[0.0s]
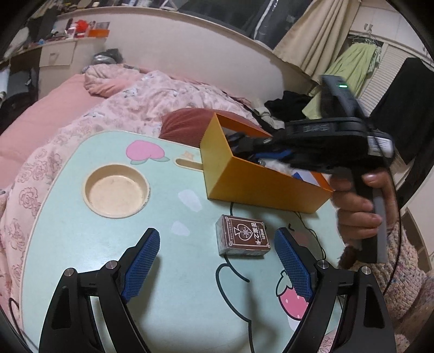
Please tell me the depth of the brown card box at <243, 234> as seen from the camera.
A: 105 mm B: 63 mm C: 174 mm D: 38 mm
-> C: 174 mm
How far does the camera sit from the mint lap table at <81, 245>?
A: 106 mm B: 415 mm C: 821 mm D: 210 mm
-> A: 106 mm
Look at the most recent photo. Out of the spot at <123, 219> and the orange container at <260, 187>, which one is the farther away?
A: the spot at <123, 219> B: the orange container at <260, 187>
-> B: the orange container at <260, 187>
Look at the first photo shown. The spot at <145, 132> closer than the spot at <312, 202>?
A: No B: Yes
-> A: No
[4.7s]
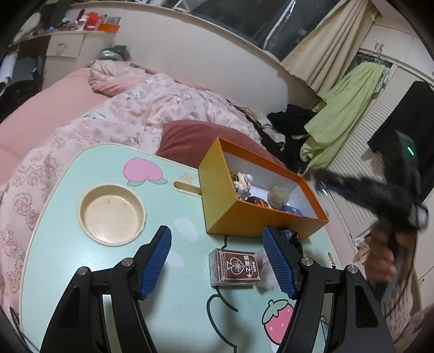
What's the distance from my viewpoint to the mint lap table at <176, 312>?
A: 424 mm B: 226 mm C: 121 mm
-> C: 121 mm
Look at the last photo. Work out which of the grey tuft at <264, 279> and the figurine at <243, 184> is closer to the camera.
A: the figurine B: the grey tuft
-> B: the grey tuft
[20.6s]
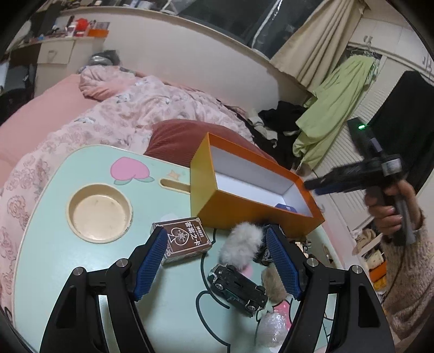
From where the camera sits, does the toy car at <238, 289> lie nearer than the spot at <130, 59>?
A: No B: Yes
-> B: Yes
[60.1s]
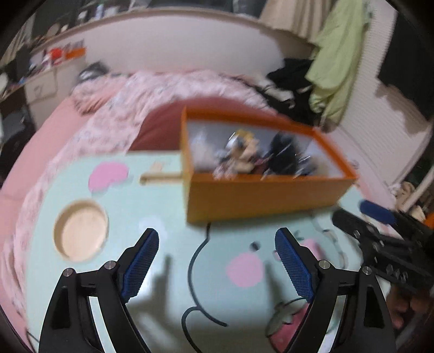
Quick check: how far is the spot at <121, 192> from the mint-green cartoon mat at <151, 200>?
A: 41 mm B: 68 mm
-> A: 41 mm
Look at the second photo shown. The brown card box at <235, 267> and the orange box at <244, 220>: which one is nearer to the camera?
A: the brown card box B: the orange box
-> A: the brown card box
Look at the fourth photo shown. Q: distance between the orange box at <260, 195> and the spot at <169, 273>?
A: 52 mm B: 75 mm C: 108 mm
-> C: 108 mm
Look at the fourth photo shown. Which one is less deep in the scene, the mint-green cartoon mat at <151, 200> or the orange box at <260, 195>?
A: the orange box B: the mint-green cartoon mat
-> A: the orange box
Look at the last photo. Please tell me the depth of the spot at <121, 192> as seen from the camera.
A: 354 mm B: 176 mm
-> B: 176 mm
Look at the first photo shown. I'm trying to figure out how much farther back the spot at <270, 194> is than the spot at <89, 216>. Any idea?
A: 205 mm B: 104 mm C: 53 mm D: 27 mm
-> B: 104 mm
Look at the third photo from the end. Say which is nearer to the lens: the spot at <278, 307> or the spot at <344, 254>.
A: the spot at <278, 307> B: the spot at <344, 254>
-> A: the spot at <278, 307>
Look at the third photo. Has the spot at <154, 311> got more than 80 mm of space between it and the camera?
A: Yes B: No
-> A: Yes
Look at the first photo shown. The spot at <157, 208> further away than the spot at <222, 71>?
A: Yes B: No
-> B: No
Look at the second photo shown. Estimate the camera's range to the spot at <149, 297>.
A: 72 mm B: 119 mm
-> B: 119 mm
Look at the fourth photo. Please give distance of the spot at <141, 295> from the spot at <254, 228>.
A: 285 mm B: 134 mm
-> B: 134 mm
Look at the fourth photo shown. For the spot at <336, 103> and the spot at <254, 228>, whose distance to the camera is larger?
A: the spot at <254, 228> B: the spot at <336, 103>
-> B: the spot at <336, 103>
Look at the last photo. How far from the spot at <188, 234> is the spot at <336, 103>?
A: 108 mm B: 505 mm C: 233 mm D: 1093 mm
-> D: 1093 mm
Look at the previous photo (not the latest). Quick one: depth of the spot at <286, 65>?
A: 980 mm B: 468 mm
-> A: 980 mm
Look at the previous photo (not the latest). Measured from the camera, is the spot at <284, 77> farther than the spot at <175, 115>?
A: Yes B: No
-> A: Yes
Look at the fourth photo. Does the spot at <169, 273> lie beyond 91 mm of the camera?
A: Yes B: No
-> A: Yes
